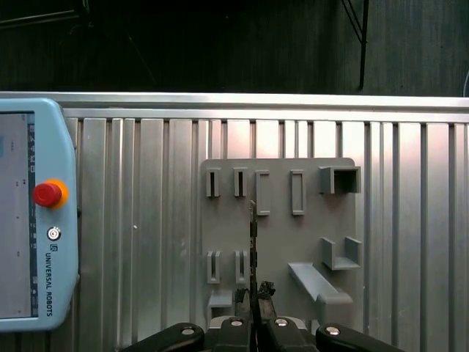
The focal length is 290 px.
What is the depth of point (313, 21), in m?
1.228
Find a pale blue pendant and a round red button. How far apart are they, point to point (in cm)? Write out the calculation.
Pale blue pendant: at (37, 242), depth ≈ 36.0 cm
Round red button: at (46, 194), depth ≈ 34.2 cm
Gap in the image plane ≈ 6.5 cm
Depth gap = 36.0 - 34.2 = 1.8 cm
Total distance = sqrt(gap in the image plane^2 + depth gap^2) = sqrt(6.5^2 + 1.8^2) = 6.7 cm
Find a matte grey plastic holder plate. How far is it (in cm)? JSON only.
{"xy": [282, 246], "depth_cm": 38.9}
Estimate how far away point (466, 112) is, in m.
0.404
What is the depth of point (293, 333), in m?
0.104
